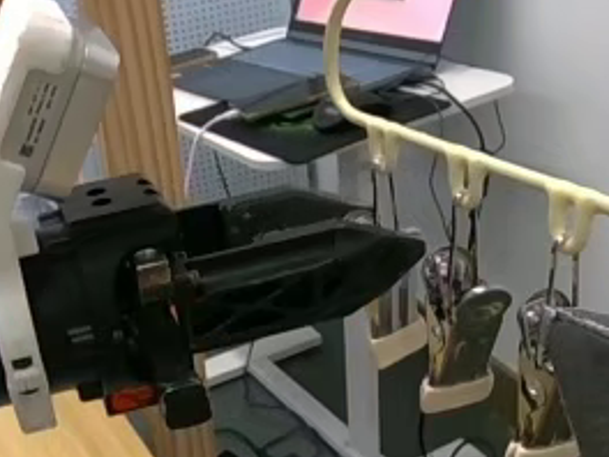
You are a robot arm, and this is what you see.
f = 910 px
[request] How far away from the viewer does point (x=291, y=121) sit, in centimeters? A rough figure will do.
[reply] Maybe 122 cm.
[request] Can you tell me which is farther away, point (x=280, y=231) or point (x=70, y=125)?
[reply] I think point (x=280, y=231).
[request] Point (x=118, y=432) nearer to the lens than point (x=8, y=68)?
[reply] nope
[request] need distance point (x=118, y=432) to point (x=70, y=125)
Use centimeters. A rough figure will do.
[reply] About 41 cm.
